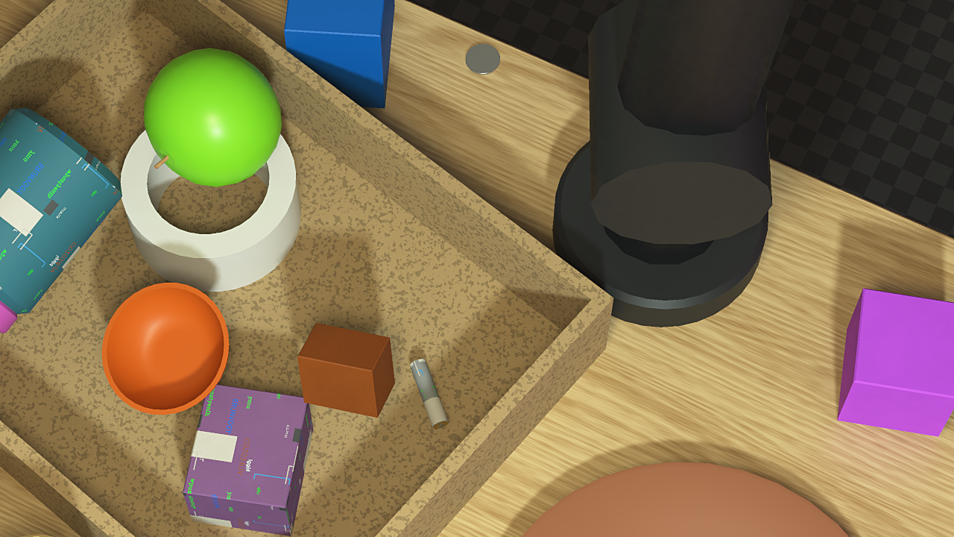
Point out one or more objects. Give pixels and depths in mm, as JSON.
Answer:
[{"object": "bowl", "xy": [165, 348], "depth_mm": 1287}, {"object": "battery", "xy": [428, 394], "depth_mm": 1317}]

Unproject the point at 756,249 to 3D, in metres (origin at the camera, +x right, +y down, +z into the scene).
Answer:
(0.173, -0.012, 1.339)

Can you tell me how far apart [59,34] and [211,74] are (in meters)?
0.15

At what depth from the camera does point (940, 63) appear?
2474mm

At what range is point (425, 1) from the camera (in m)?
2.50

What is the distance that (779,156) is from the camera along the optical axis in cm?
242.0

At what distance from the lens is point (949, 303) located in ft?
4.24

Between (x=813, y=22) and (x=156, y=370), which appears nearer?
(x=156, y=370)

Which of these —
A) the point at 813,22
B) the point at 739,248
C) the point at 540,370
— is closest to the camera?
the point at 540,370

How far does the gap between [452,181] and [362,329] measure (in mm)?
113

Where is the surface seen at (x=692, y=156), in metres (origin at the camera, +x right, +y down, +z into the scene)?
(0.118, -0.061, 1.180)

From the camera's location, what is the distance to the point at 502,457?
1302 mm

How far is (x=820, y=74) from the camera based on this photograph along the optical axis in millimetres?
2467

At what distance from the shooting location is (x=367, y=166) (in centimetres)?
137.3

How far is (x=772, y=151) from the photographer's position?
7.948ft

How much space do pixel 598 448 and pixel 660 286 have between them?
10.6 cm

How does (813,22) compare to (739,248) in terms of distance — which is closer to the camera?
(739,248)

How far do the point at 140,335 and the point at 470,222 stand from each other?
211 millimetres
